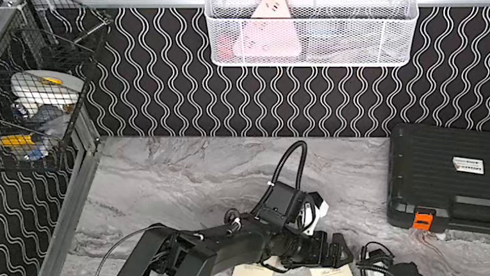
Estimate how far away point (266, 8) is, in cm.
90.2
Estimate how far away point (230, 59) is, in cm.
92.8
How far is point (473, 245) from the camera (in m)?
1.038
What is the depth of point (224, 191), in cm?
112.3
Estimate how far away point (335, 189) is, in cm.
112.9
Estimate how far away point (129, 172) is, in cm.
117.0
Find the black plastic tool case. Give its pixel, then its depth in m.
(440, 180), 1.065 m
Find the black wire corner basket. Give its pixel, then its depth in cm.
(19, 104), 84.5 cm
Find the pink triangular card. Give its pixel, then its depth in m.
(273, 33), 0.878 m
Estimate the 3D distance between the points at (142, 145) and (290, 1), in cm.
54.0
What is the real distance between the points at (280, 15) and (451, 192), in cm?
51.5
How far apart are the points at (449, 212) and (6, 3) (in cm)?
97.3
